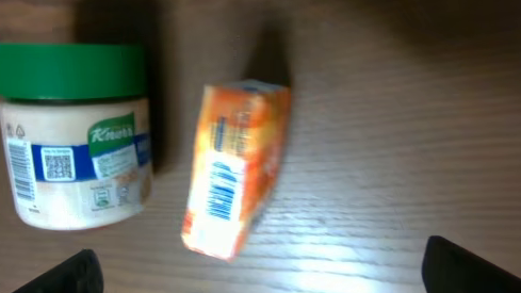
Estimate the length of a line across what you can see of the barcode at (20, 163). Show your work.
Real size ≈ 2.7 cm
Edges: (17, 139), (26, 199)
Size in the image = √((26 − 17)² + (199 − 139)²) = 61 px
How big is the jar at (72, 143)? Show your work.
Real size ≈ 7.8 cm
Edges: (67, 45), (78, 228)
Size in the image = √((78 − 67)² + (228 − 45)²) = 183 px
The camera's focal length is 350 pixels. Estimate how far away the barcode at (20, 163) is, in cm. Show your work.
Distance = focal length × real size ÷ size in the image = 350 × 2.7 ÷ 61 = 15.5 cm
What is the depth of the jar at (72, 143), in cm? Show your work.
Distance = focal length × real size ÷ size in the image = 350 × 7.8 ÷ 183 = 14.9 cm
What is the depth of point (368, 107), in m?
0.170
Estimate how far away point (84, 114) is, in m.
0.142
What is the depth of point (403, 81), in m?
0.163
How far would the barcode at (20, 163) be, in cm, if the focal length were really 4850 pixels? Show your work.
Distance = focal length × real size ÷ size in the image = 4850 × 2.7 ÷ 61 = 214.7 cm
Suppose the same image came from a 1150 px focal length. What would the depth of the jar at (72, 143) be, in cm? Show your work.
Distance = focal length × real size ÷ size in the image = 1150 × 7.8 ÷ 183 = 49.0 cm
